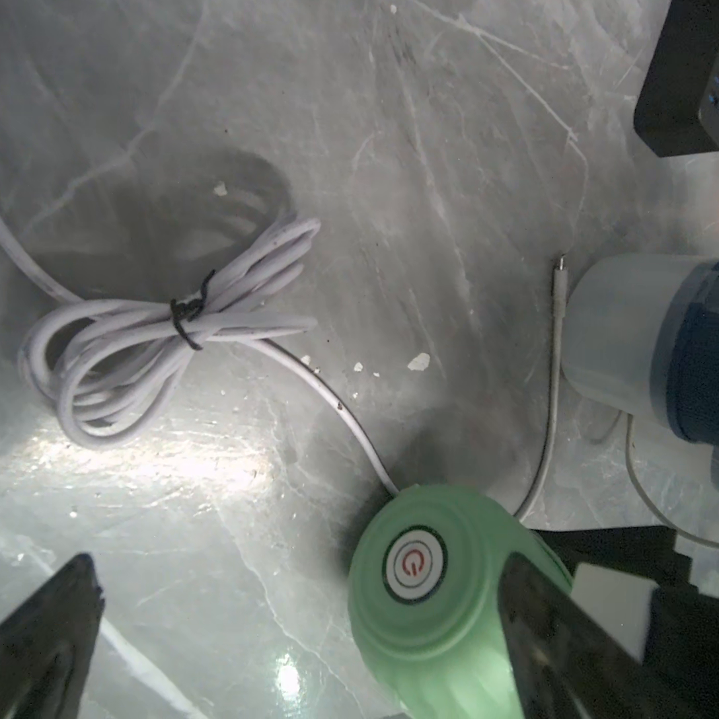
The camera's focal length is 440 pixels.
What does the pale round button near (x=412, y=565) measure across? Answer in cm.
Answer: 2.4 cm.
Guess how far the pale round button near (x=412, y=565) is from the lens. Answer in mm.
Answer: 175 mm.
